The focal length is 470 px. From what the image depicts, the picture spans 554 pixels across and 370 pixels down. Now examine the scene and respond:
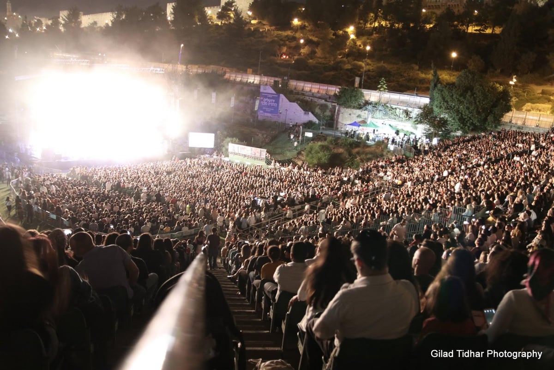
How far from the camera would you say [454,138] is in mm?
35469

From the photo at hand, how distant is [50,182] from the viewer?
24625 mm

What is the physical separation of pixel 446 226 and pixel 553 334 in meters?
11.0

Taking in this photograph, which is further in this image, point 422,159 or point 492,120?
point 492,120

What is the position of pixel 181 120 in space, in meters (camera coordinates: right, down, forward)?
(-11.96, -8.10, 58.31)

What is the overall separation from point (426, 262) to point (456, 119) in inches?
1429

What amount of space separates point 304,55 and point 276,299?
7353 centimetres

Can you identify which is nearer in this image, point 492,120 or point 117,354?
point 117,354

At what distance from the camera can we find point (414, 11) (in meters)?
76.7

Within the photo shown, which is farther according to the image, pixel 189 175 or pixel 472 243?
pixel 189 175

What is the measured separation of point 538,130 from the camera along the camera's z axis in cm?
3453

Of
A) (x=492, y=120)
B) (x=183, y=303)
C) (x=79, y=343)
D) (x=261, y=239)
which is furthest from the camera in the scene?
(x=492, y=120)

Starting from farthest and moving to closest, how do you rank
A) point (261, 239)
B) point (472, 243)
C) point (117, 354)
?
point (261, 239) → point (472, 243) → point (117, 354)

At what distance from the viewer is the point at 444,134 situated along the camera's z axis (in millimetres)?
38562

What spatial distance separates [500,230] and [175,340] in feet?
31.8

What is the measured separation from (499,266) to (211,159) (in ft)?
122

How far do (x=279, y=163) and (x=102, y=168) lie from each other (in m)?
14.0

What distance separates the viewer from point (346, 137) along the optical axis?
1656 inches

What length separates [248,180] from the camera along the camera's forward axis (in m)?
26.5

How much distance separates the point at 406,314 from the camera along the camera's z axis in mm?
3023

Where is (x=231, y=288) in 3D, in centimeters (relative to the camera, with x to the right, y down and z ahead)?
(-94, 213, 963)

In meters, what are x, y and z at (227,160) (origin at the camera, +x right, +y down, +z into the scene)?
(-4.38, -2.14, 41.22)

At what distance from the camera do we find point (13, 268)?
2.89 meters
